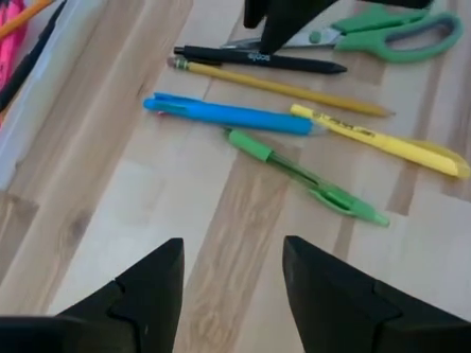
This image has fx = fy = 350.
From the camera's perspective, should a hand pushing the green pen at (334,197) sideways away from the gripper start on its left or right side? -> Left.
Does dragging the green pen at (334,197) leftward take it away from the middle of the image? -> No.
